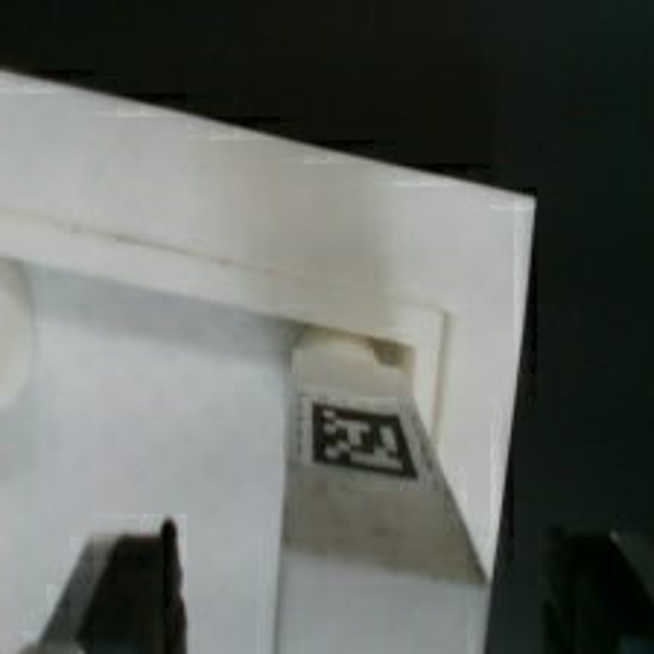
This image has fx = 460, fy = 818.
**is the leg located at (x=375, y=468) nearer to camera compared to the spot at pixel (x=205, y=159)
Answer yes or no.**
Yes

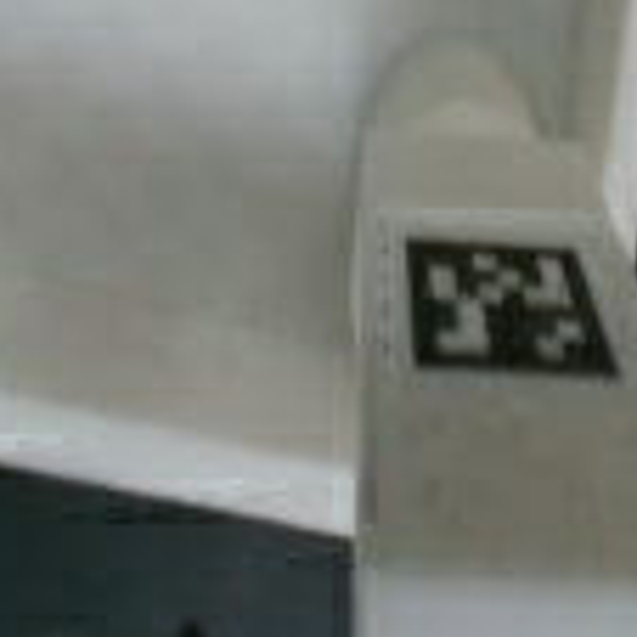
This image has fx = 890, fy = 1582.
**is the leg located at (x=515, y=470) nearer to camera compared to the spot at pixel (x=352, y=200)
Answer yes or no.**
Yes

